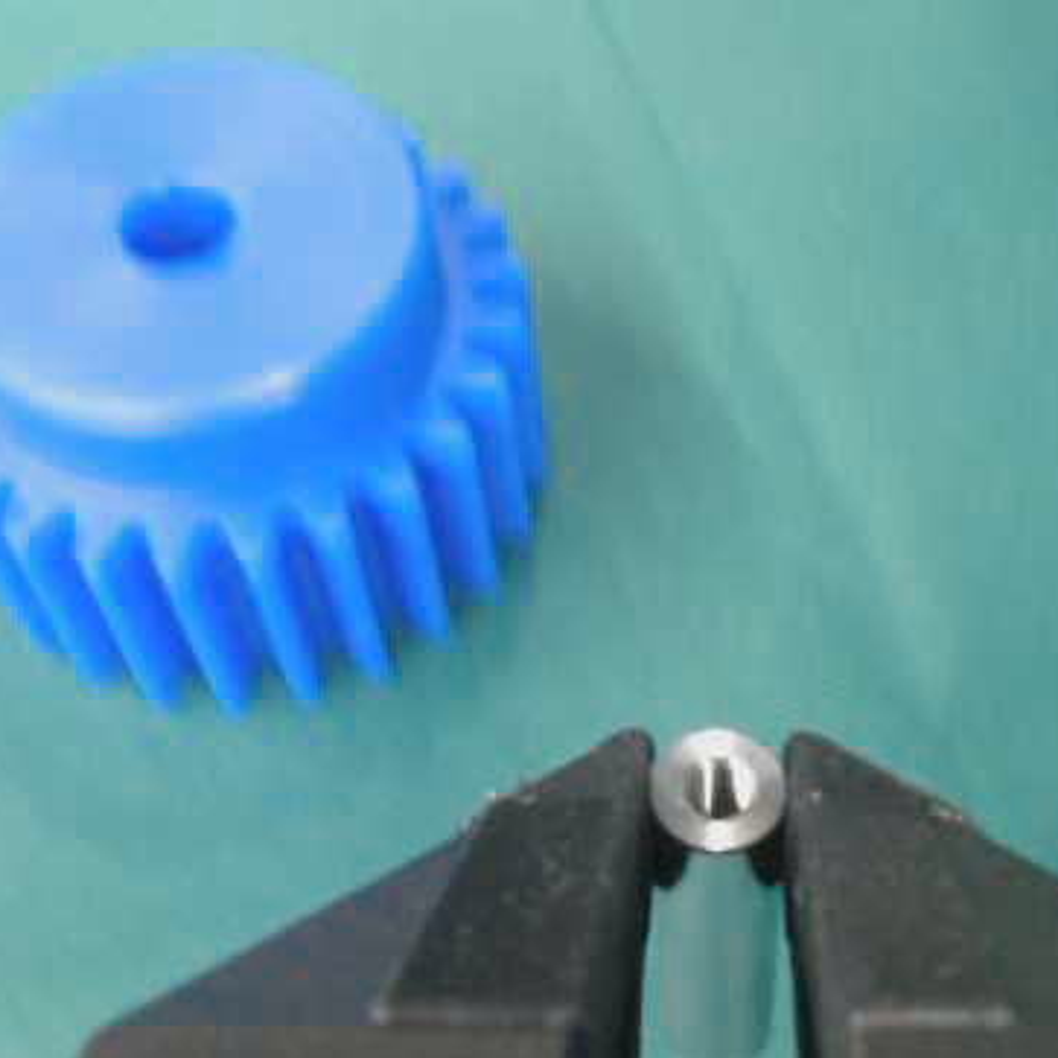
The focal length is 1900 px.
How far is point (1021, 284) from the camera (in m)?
0.282
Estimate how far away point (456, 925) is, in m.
0.108
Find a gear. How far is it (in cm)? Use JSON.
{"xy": [220, 380], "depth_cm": 21.7}
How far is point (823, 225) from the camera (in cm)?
28.9
